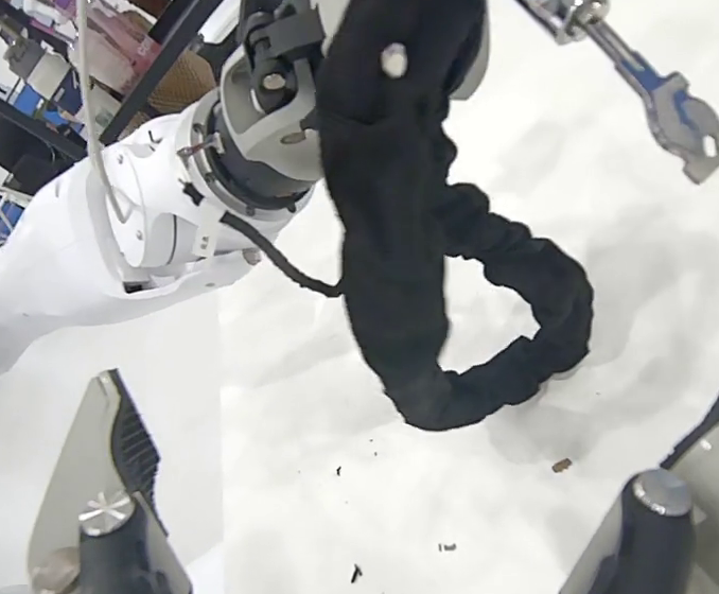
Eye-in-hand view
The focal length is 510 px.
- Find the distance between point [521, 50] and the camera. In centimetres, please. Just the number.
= 43.3
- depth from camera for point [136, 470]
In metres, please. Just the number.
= 0.101
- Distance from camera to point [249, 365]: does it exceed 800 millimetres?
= Nope.
